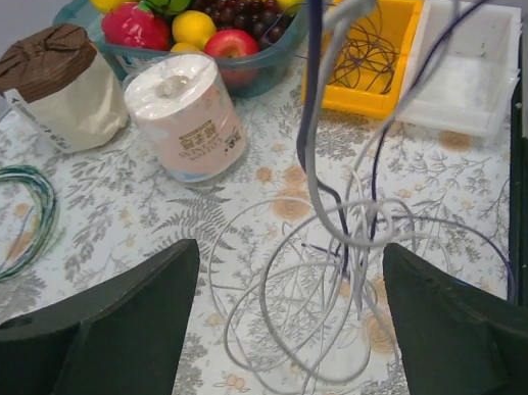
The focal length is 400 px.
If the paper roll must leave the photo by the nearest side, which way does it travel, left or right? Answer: Left.
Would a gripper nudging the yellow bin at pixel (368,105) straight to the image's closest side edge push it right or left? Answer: Right.
